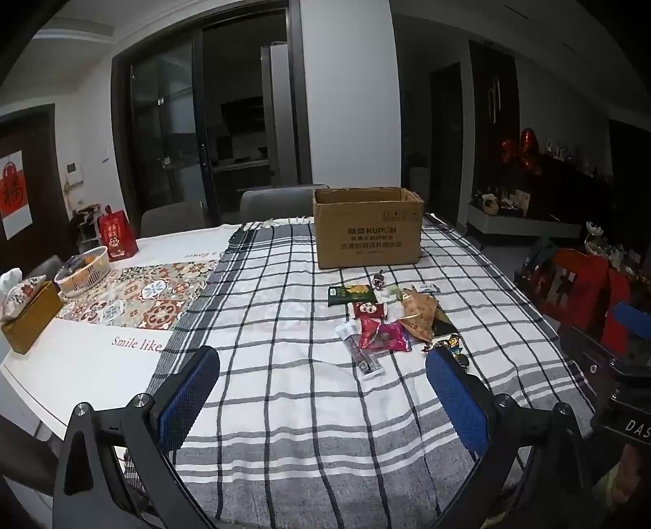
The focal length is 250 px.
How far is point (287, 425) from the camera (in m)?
0.253
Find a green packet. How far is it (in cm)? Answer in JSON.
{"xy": [353, 292], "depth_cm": 45.8}
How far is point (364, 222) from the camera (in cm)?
50.1
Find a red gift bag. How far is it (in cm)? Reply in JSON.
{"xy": [116, 232], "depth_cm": 69.1}
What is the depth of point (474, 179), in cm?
218.5
